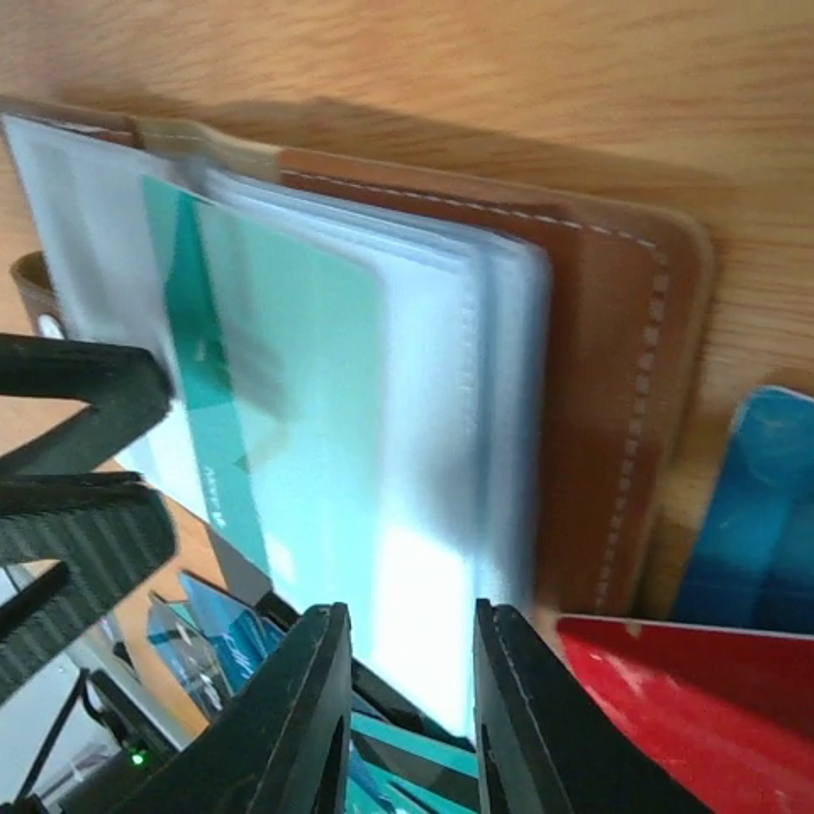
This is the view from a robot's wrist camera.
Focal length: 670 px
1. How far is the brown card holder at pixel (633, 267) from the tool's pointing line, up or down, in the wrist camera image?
You need 5.4 centimeters up.
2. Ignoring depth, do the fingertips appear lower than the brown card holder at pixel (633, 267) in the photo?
Yes.
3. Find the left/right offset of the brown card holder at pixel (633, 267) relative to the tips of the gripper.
2.3 centimeters right, roughly.
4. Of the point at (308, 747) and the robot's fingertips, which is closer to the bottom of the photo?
The point at (308, 747) is closer to the bottom edge than the robot's fingertips.
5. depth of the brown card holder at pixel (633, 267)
That's 7.0 centimeters.
